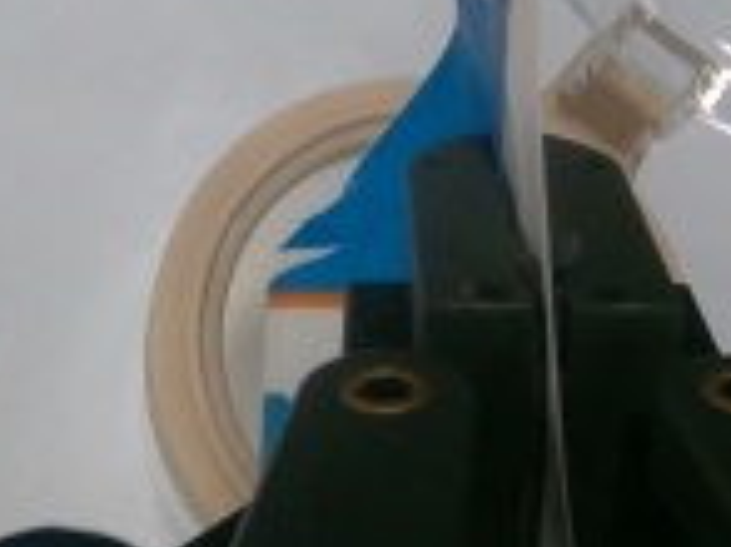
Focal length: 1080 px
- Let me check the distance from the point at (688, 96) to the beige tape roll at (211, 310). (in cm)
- roughly 7.2 cm
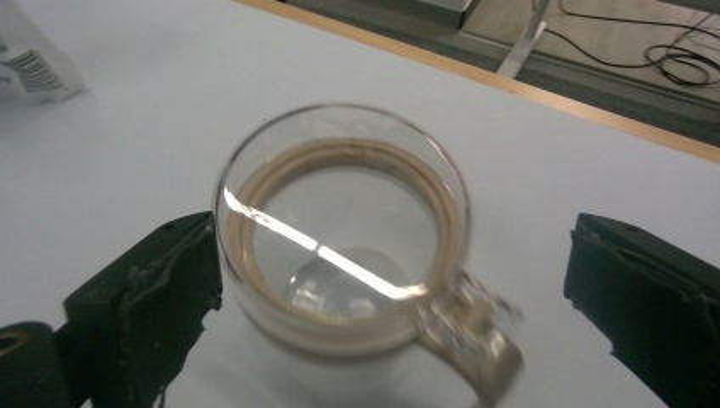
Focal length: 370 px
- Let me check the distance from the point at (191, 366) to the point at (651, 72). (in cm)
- roughly 184.4 cm
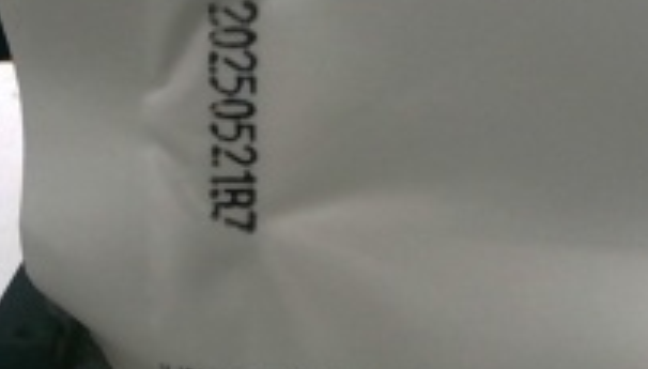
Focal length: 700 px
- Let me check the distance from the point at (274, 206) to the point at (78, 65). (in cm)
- roughly 2.4 cm
